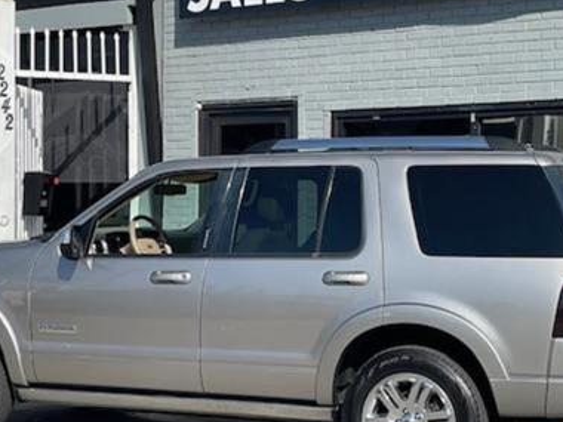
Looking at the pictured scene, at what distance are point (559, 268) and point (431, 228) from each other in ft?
2.63

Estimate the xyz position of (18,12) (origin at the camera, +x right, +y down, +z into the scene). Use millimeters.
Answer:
(-2848, -2152, 12259)

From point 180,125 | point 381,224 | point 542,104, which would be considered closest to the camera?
point 381,224

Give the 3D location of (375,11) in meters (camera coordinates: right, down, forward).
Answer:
(0.84, -1.79, 10.00)

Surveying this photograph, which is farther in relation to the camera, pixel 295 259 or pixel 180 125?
pixel 180 125

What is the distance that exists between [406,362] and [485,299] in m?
0.58

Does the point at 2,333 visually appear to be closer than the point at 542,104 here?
Yes

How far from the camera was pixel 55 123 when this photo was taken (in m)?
11.9

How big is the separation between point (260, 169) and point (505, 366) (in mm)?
1992

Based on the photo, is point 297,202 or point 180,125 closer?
point 297,202

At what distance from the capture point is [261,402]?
681 centimetres

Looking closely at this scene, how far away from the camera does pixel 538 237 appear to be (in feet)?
20.4

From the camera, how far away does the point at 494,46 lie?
9373 mm

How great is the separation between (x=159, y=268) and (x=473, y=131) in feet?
11.8

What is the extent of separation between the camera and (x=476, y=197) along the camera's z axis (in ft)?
21.3

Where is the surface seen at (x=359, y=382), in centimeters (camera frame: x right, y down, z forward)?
(45, 99, 653)

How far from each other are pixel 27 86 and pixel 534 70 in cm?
522

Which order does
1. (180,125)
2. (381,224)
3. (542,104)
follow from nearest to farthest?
(381,224), (542,104), (180,125)

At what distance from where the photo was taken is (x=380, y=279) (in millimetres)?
6499

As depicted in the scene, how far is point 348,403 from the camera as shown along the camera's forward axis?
654 centimetres

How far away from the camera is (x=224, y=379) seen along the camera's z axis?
6848mm

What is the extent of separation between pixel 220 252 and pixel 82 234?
0.97 m

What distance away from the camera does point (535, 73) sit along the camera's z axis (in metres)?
9.16
